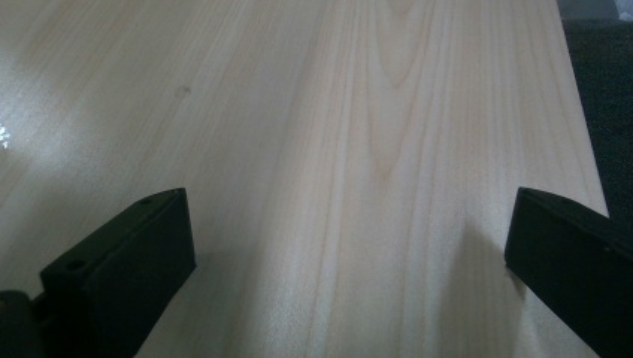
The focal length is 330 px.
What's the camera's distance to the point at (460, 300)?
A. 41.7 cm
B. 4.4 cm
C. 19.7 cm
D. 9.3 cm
D
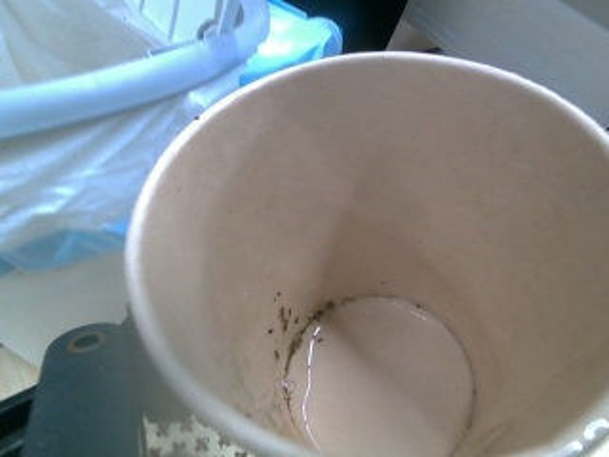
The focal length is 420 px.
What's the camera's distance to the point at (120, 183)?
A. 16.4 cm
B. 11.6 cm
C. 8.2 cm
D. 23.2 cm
A
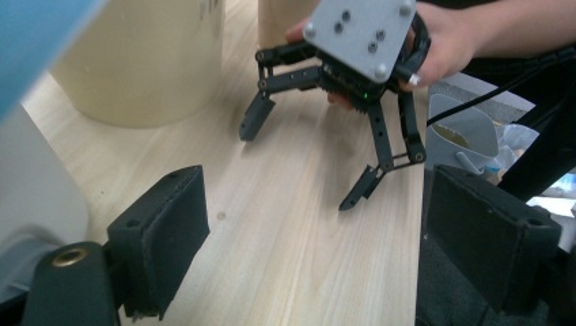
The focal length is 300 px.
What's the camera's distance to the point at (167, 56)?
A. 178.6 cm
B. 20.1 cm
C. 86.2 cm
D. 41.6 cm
B
